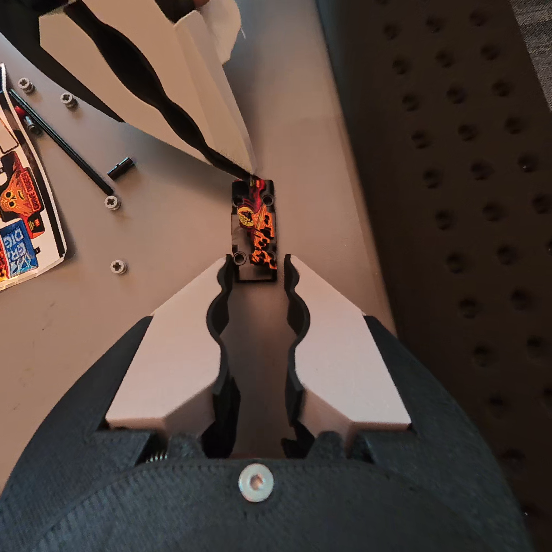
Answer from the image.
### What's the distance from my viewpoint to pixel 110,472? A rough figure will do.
5 cm

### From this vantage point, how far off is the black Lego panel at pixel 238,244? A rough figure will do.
15 cm

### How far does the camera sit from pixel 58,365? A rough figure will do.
14 cm

